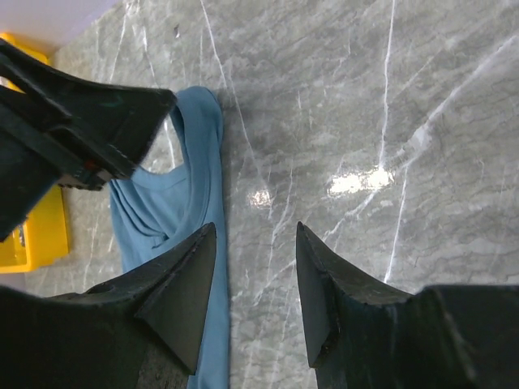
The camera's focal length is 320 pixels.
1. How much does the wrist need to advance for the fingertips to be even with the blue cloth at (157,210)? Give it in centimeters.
15.0cm
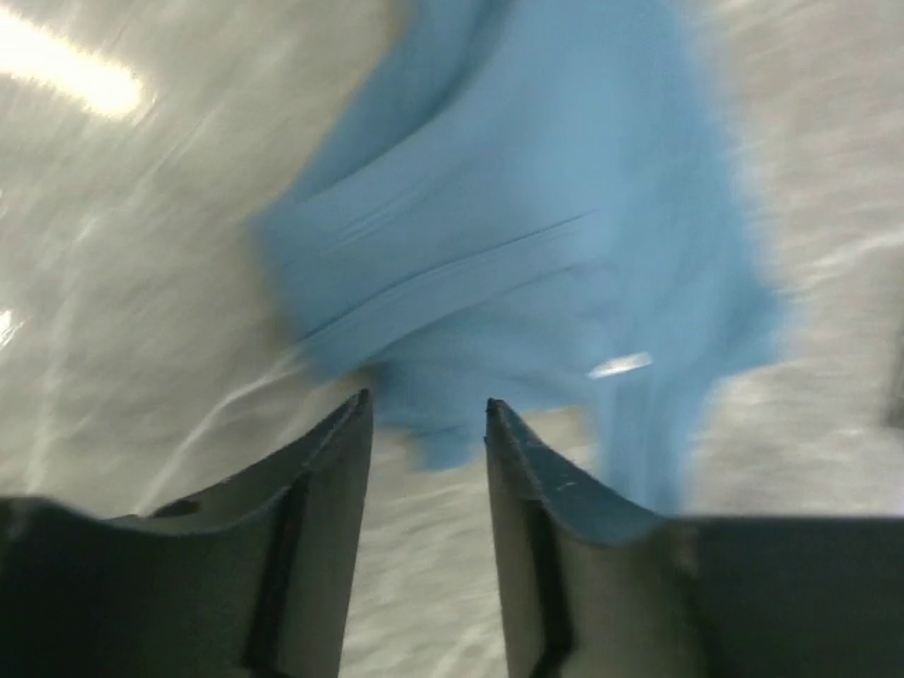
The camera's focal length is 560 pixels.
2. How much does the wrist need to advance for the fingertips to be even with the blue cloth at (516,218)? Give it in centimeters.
10.7cm
